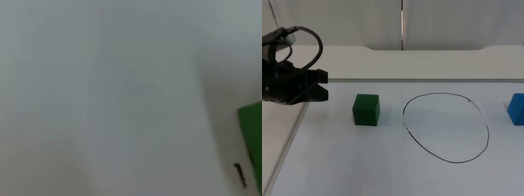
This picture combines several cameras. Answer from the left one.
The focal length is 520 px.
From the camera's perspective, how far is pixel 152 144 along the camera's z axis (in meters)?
0.199

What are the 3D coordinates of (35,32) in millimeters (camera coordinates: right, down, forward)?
(-36, -25, 190)

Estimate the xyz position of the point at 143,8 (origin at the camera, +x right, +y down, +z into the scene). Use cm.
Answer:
(0.5, -3.8, 21.7)

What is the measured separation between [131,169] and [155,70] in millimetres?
43

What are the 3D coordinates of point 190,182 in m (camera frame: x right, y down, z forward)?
(0.023, 0.032, 0.202)

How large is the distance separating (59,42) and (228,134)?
8.0cm

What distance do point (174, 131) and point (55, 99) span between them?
0.050 m

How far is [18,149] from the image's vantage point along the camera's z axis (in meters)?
0.175

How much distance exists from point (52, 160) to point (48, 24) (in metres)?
0.052

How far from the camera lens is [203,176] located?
0.206 metres

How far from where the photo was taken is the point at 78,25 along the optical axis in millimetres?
200

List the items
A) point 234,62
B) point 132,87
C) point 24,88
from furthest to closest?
point 234,62, point 132,87, point 24,88

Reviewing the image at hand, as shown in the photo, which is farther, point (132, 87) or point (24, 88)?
point (132, 87)

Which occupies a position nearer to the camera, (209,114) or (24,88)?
(24,88)

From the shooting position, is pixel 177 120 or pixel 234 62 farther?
pixel 234 62

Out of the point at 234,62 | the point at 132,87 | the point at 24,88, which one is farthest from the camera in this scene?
the point at 234,62

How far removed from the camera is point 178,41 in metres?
0.220

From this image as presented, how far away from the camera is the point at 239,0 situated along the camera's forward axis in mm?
243

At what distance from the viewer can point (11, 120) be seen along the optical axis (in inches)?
6.94

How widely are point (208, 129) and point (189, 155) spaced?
0.015m

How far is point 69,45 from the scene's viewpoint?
0.640 ft

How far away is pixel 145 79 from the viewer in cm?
20.6

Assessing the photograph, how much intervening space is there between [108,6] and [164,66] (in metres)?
0.034
